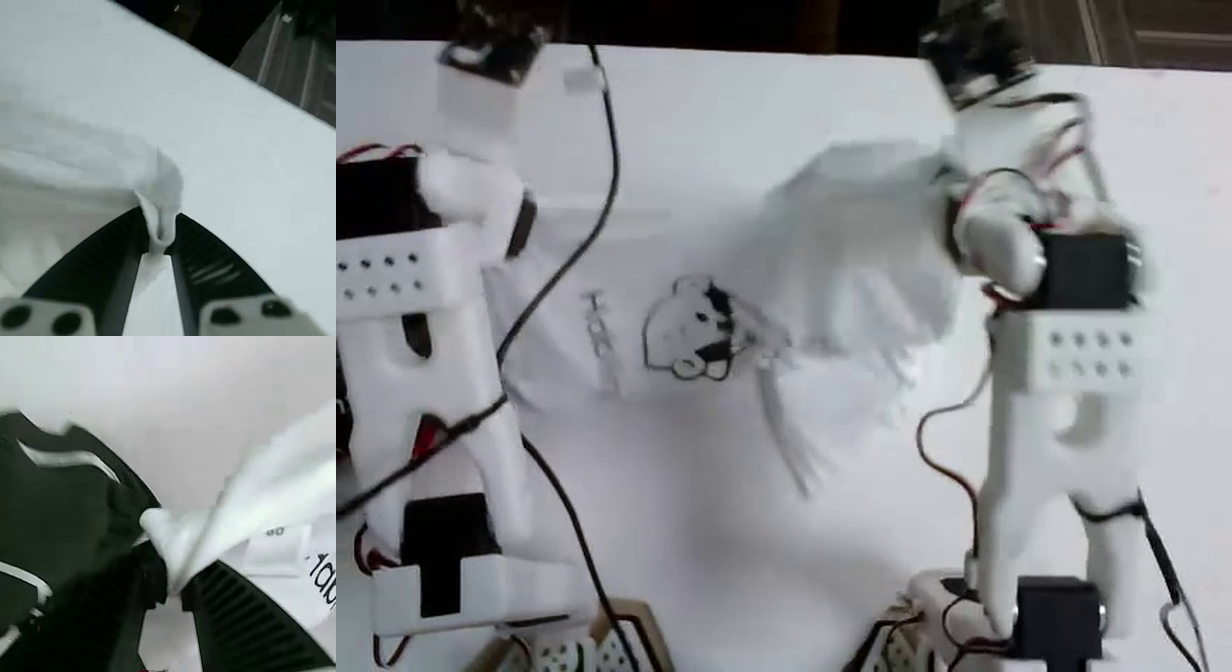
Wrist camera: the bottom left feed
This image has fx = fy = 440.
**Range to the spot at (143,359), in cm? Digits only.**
30.6

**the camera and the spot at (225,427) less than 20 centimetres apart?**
No.

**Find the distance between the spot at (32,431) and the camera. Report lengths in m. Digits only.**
0.297

